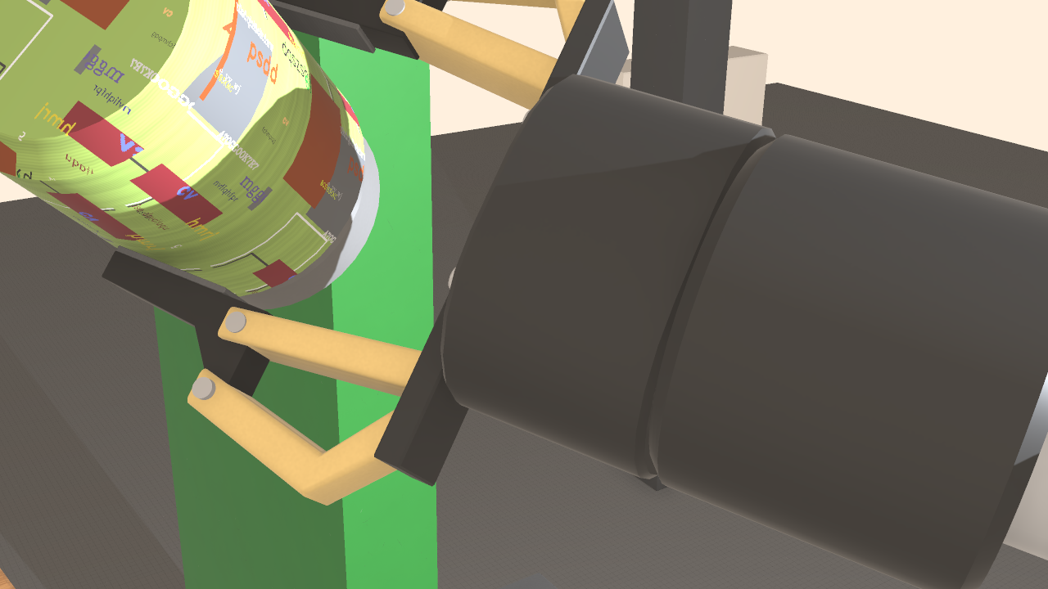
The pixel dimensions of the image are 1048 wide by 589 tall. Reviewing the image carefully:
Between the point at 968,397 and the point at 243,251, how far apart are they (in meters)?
0.160

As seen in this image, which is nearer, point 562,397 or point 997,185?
point 562,397

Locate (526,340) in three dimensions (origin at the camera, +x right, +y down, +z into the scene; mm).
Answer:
(0, 8, 212)

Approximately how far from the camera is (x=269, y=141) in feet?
0.817

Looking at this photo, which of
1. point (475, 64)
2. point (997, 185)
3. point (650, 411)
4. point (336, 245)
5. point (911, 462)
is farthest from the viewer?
point (997, 185)

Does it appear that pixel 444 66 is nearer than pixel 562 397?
No

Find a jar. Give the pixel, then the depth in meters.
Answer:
[188,138], 0.229 meters

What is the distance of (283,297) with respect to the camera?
0.988 ft

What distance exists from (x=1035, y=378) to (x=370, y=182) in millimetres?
176

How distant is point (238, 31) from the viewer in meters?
0.231

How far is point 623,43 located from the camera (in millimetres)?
260

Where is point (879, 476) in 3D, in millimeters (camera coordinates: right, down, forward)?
(57, 29, 189)

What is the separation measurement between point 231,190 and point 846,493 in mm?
138

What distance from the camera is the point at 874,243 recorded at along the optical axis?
193 millimetres

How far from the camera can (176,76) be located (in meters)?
0.222

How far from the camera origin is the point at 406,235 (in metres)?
1.125

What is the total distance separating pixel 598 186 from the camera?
213mm

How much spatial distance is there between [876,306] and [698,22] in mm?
2013
